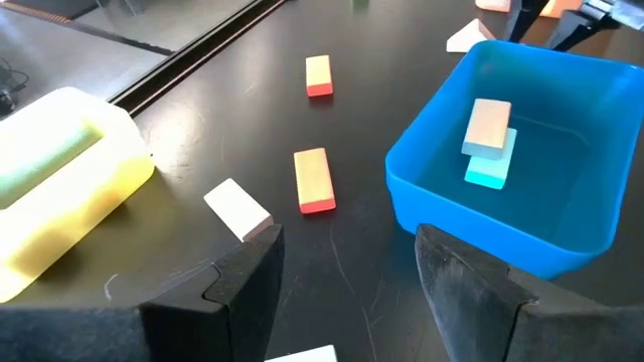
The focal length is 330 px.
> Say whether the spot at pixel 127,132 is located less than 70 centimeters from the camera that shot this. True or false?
True.
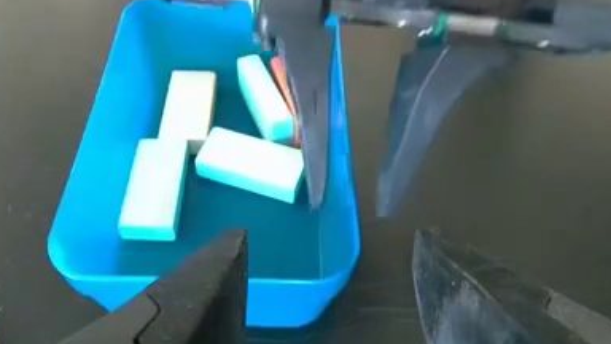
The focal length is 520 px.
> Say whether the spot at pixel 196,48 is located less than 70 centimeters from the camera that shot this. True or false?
True.
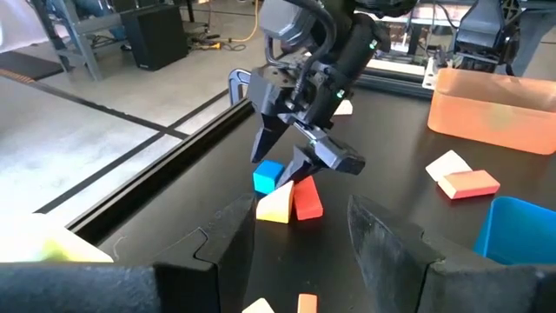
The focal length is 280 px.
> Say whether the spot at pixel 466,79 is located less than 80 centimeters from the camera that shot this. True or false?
True.
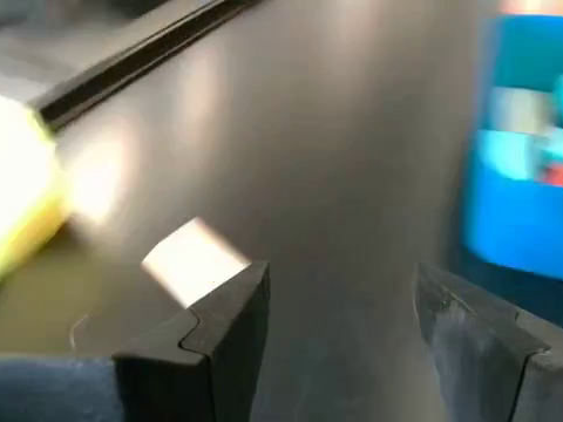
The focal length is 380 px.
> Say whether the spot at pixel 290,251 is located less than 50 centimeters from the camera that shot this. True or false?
True.
